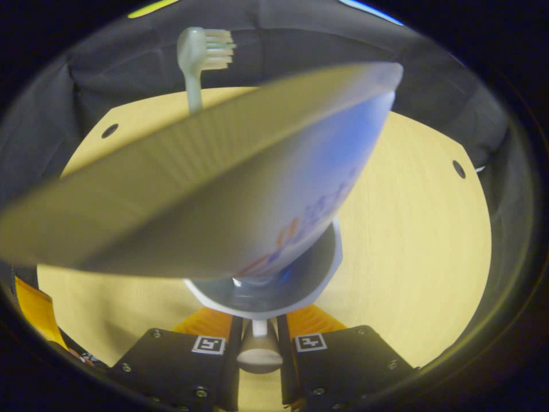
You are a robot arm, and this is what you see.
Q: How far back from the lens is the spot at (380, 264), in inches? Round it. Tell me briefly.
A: 7 inches, roughly.
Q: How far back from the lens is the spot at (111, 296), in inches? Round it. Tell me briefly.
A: 5 inches, roughly.
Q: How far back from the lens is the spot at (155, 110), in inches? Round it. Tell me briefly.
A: 11 inches, roughly.
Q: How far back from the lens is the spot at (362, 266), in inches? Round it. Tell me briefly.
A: 7 inches, roughly.
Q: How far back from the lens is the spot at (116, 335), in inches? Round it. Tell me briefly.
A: 5 inches, roughly.
